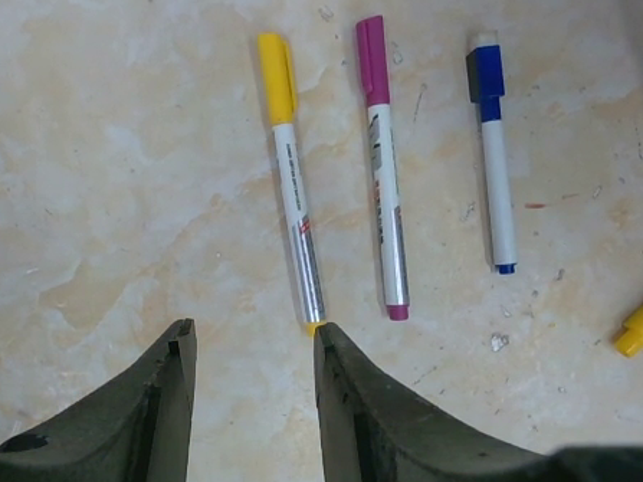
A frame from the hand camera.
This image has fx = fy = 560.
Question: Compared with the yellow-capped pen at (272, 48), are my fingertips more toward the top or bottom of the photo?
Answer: bottom

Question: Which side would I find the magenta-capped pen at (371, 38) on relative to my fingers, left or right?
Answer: right

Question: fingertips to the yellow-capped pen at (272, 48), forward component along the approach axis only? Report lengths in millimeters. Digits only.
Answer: 158

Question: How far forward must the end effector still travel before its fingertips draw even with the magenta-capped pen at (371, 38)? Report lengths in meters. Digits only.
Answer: 0.161

